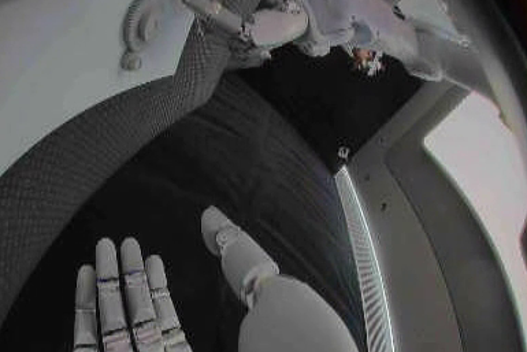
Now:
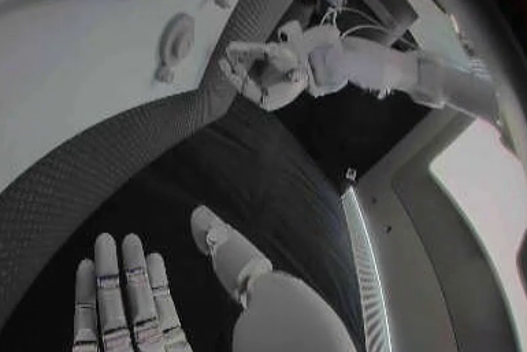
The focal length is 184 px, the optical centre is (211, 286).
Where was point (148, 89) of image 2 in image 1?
[116, 79]
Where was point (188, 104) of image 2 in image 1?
[167, 91]
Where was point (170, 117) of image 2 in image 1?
[146, 107]
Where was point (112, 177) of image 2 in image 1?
[85, 182]
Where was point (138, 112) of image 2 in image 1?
[106, 107]
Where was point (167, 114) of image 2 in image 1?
[142, 104]
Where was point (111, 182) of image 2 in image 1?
[84, 188]
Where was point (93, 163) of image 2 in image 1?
[59, 172]
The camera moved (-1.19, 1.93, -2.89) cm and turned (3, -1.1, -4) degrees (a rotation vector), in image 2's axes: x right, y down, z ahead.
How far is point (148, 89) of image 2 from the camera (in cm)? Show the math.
Match in image 1: (116, 79)
Lens distortion: too large to triangulate
Depth ~ 18.6 cm
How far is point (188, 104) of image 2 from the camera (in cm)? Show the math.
Match in image 1: (167, 91)
Lens distortion: too large to triangulate
Depth ~ 33.1 cm
